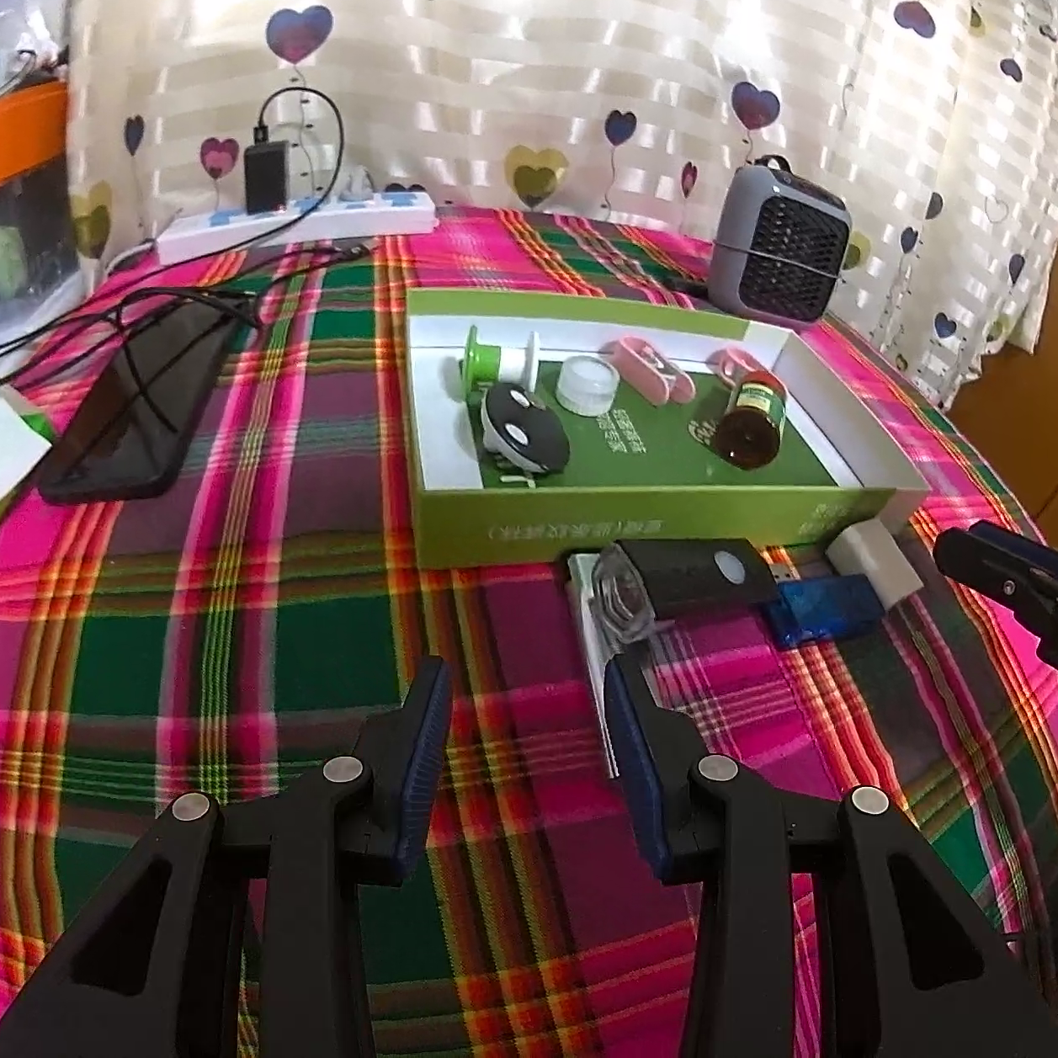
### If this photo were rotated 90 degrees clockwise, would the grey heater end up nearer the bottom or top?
Bottom

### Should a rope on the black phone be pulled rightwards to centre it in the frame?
Yes

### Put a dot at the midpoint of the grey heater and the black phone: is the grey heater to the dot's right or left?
Right

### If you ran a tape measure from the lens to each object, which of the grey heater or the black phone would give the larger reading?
The grey heater

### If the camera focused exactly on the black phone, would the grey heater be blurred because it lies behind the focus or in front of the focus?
Behind the focus

